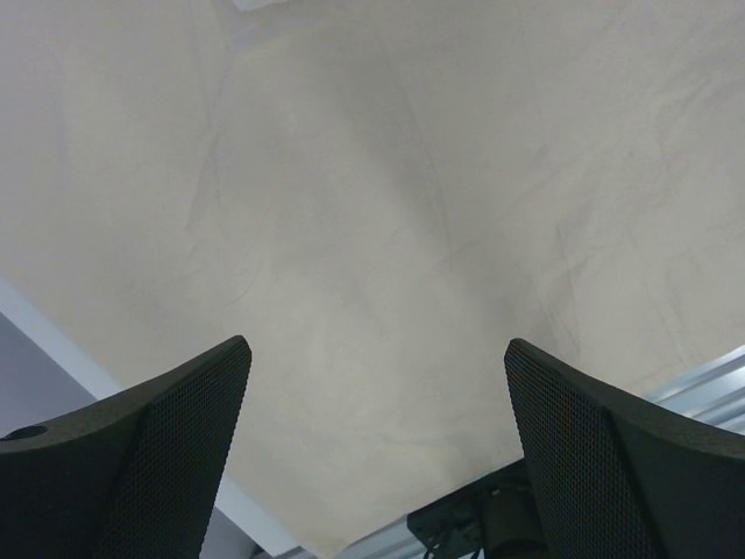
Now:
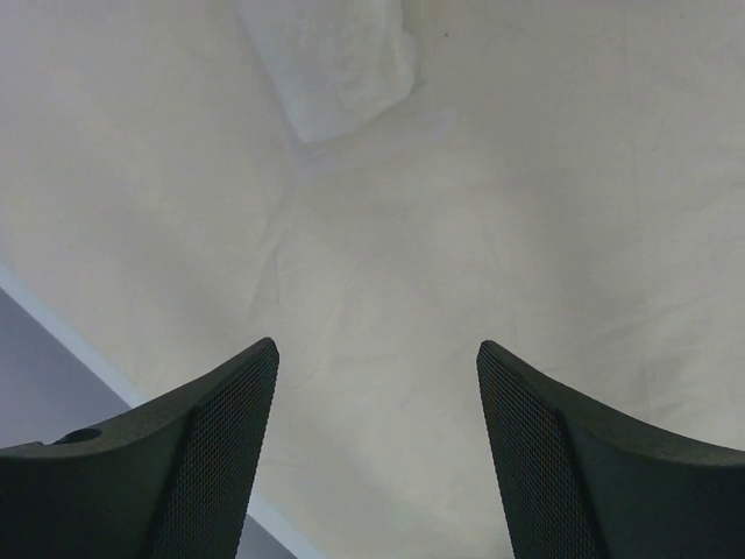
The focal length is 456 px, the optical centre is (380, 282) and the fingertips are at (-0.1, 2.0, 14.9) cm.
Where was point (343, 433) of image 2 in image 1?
[290, 349]
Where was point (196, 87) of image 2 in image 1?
out of view
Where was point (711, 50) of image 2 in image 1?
out of view
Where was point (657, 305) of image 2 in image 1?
[558, 158]
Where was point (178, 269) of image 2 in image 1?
[115, 178]
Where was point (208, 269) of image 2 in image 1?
[147, 173]
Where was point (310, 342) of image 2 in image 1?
[252, 243]
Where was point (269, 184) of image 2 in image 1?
[206, 70]
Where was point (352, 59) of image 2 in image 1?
out of view
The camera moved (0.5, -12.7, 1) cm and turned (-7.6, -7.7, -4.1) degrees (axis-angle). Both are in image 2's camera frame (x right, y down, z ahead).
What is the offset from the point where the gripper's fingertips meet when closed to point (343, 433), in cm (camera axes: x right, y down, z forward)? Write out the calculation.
Match in image 1: (290, 349)
Lens distortion: small
With the camera's turn undone = (290, 349) rotated by (7.6, 7.7, 4.1) degrees = (351, 283)
Shift in y = 283 − 433 = -150 px
Pixels from centre = 283 − 282 = 1 px
Depth = (focal length × move down − pixels from centre × move ahead) ÷ shift = (456 × (-12.7) − 1 × 1) ÷ (-150) = (-5791.2 − 1) ÷ (-150) = -5792.2 ÷ (-150) = 38.6 cm
Right of the camera = (x − centre x) × depth ÷ focal length = (343 − 380) × 38.6 ÷ 456 = -3.1 cm
Down from the camera = (y − centre y) × depth ÷ focal length = (433 − 282) × 38.6 ÷ 456 = 12.8 cm
From the fingertips = (right, down, depth) − fingertips = (-3.1, 12.8, 38.6) − (-0.1, 2.0, 14.9) = (-3.0, 10.8, 23.7) cm
Between the fingers? no
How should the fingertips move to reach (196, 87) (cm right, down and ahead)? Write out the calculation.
Match in image 1: out of view, so can't triangulate
Depth by eye ≈ 26.2 cm
Right of the camera ≈ -10.7 cm
Down from the camera ≈ -11.3 cm
From the fingertips = (right, down, depth) − fingertips = (-10.7, -11.3, 26.2) − (-0.1, 2.0, 14.9) = (-10.6, -13.3, 11.3) cm
Between the fingers? no
